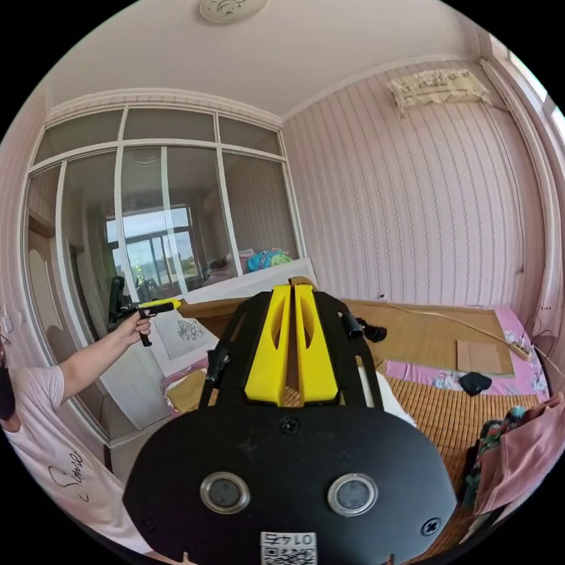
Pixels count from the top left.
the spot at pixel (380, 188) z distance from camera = 4.8 feet.
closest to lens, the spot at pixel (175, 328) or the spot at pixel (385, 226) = The spot at pixel (175, 328).
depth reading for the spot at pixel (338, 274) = 6.6 feet.
